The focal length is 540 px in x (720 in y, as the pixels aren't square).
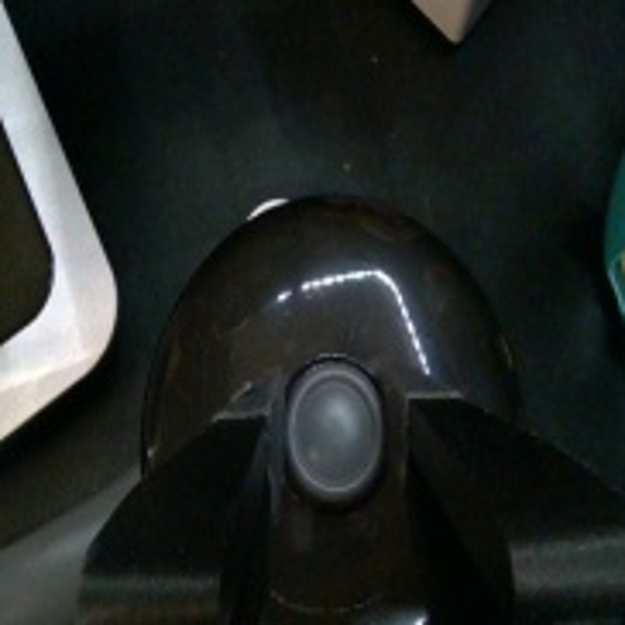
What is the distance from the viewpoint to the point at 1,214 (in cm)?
19.2

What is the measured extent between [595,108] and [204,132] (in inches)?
6.54

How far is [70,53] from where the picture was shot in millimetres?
229

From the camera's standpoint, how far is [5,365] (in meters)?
0.18

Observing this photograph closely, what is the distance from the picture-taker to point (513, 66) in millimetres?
234

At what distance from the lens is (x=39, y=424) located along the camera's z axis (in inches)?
7.63

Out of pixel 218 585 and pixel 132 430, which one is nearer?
pixel 218 585

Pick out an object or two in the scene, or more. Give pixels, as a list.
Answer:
- pot lid [331, 334]

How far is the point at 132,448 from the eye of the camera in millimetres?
193

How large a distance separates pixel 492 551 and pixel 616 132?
20.4cm

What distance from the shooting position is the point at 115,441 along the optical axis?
0.19 metres

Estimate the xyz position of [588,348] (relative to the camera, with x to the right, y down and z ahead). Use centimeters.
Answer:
(10.8, 1.1, 21.1)

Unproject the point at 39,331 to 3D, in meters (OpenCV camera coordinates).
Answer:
(-0.093, 0.005, 0.182)

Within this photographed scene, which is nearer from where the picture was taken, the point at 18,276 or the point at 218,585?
the point at 218,585

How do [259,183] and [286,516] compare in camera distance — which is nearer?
[286,516]

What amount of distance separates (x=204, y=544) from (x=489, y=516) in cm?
4.1

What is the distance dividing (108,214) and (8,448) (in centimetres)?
7.5

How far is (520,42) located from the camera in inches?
9.32
